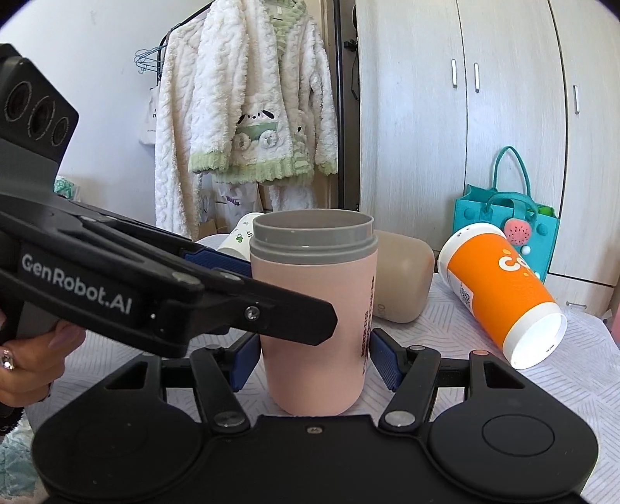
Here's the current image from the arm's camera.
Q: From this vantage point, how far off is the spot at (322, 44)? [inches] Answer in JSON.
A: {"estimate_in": 29.4}
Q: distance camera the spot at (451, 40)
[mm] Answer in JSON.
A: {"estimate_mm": 603}
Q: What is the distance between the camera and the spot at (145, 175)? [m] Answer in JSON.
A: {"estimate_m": 1.204}
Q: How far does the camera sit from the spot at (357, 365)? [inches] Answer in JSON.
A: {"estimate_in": 5.1}
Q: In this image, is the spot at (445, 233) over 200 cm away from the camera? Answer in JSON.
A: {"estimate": false}
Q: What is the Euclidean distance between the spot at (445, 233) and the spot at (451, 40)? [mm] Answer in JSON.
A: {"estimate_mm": 647}
